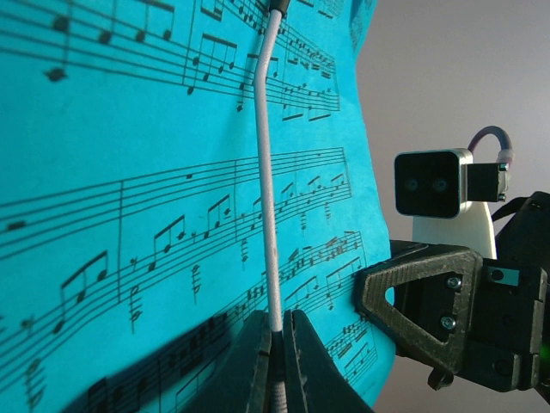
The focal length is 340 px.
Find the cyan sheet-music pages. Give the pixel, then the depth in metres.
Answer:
[129,172], 0.057 metres

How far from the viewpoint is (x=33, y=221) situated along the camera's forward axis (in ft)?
0.16

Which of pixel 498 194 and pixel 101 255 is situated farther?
pixel 498 194

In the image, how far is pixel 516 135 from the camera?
59.7 centimetres

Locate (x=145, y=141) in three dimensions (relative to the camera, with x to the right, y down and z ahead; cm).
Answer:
(-2.2, -1.2, 5.9)

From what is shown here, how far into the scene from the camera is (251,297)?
0.09 meters

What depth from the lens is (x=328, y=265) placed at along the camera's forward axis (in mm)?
127

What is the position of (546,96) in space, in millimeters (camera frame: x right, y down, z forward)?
(474, -191, 573)

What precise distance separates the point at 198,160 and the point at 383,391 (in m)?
0.84

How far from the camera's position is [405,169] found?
218 mm

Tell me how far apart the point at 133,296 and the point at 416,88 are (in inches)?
28.16

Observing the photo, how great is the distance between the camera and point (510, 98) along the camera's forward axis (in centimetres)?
59.5

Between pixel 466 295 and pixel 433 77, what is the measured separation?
0.59 metres

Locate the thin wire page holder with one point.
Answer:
(269, 215)

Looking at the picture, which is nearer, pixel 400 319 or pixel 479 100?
pixel 400 319

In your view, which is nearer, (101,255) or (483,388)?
(101,255)

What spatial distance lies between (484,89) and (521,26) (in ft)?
0.36

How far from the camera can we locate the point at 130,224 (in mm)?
58

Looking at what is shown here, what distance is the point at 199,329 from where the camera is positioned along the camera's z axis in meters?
0.08
